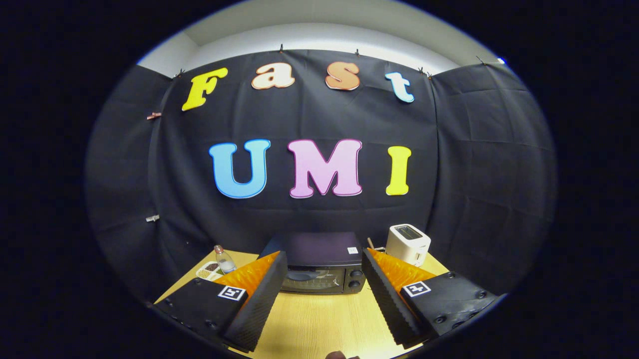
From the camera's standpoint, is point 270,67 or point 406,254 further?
point 270,67

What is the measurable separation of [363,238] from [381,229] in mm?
121

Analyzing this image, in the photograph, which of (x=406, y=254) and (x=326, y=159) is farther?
(x=326, y=159)

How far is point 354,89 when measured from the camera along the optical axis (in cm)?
78.5

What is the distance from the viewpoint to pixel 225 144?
0.717m

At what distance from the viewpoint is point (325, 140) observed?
0.797m

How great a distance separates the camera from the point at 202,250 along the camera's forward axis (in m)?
0.738

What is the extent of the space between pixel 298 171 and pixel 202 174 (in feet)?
1.794

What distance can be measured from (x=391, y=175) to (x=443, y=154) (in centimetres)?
45.5

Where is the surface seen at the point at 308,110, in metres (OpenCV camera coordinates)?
(-0.083, -0.448, 0.766)

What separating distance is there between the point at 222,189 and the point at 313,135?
0.573 meters

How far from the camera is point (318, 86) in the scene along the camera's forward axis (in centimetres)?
75.1

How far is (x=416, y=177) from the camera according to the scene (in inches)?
35.20

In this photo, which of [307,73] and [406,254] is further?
[307,73]

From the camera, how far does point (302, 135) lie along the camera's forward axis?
77.9 centimetres

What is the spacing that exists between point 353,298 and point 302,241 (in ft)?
0.996

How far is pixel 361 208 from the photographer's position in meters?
0.863

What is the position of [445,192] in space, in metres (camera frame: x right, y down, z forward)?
(0.816, 0.048, 0.883)

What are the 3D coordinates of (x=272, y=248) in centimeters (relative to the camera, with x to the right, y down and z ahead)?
(-16.9, 23.2, 48.1)

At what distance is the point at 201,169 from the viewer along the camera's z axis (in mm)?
713

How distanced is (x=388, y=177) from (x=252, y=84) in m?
1.004
